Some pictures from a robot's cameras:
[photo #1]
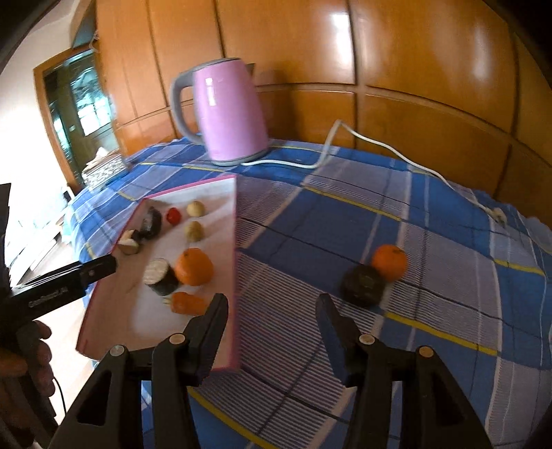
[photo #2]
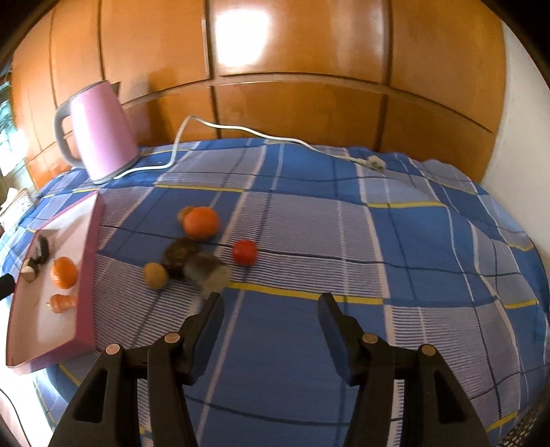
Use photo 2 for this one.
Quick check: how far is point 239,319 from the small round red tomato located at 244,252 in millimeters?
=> 62mm
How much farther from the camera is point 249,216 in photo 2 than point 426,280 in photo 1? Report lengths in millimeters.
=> 70mm
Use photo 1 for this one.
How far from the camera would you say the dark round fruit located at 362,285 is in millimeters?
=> 180mm
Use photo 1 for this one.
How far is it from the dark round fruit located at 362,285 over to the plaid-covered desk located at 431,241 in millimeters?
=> 148mm
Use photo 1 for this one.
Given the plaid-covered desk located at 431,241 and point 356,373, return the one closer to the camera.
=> point 356,373
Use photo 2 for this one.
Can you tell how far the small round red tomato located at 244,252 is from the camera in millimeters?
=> 195mm
